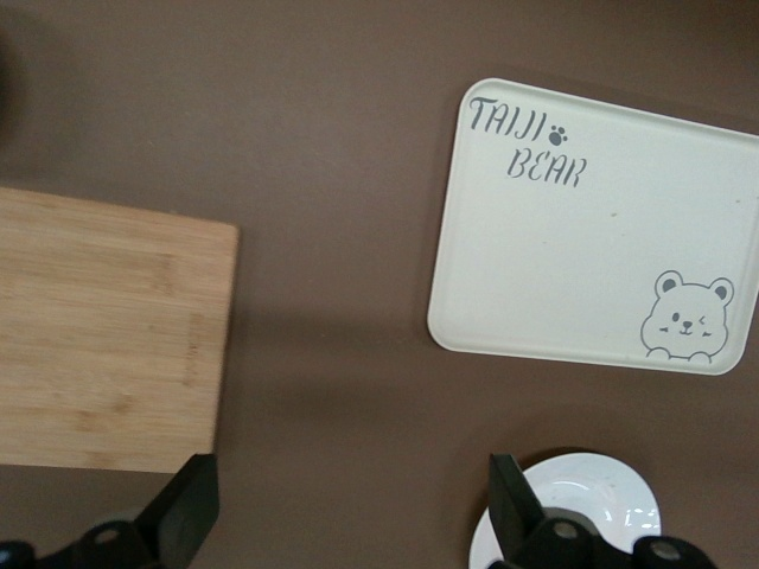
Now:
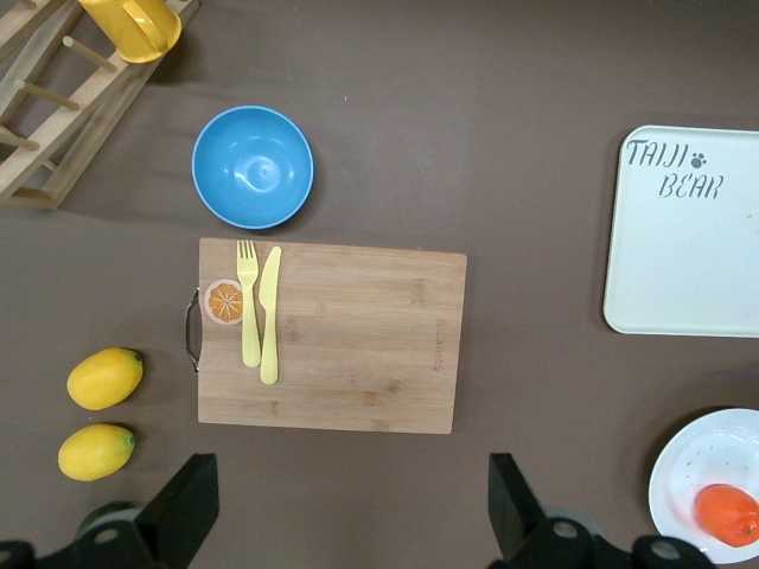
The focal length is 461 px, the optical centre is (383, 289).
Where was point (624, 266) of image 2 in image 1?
[458, 262]
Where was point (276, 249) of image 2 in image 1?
out of view
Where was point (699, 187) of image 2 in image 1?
[557, 170]
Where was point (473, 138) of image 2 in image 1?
[259, 63]
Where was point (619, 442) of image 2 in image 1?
[442, 491]
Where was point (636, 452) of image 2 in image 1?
[462, 503]
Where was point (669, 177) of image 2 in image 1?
[521, 152]
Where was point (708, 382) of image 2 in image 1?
[555, 418]
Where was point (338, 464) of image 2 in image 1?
[37, 514]
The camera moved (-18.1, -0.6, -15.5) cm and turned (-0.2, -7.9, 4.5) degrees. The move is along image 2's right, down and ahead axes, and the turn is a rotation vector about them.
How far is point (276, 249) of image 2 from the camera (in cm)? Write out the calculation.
In image 1: out of view, so can't triangulate
Depth by eye ≈ 56.4 cm
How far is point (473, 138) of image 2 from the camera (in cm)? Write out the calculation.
In image 1: (259, 63)
Lens distortion: small
Corrected for the turn = (259, 63) rotated by (0.2, 7.9, -4.5) degrees = (308, 75)
Parallax in x = 308 - 473 = -165 px
Pixels from centre = 308 - 383 = -75 px
Depth = (focal length × move right - pixels from centre × move ahead) / parallax = (461 × (-18.1) - (-75) × (-15.5)) / (-165) = (-8344.1 - 1162.5) / (-165) = -9506.6 / (-165) = 57.6 cm
